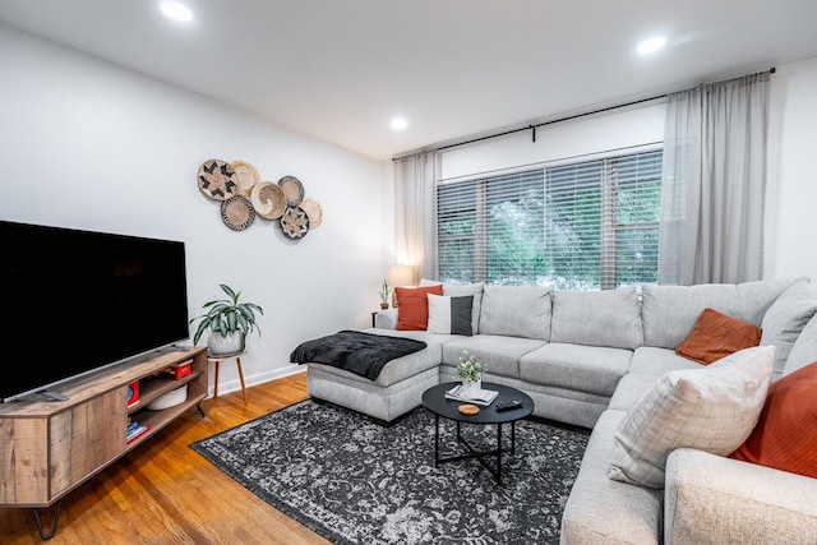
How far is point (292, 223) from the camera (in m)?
3.79
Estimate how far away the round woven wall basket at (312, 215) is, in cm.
400.0
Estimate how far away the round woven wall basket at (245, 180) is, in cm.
337.1
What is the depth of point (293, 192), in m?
3.77
